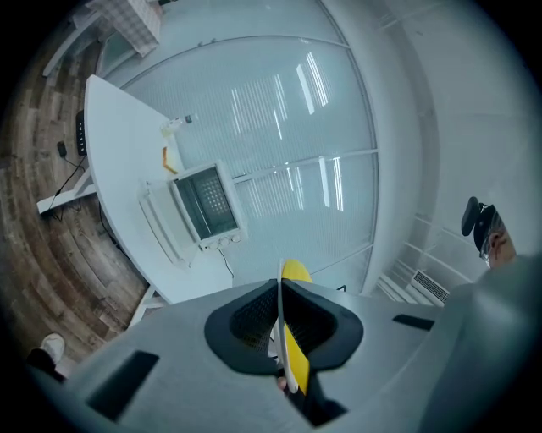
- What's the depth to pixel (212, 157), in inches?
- 28.1 inches
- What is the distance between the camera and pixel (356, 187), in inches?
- 40.2 inches
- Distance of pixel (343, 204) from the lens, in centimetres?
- 104.8 centimetres
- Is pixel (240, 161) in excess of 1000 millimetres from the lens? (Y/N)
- N
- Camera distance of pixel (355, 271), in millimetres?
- 1452 millimetres
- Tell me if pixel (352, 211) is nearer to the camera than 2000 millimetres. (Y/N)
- Y
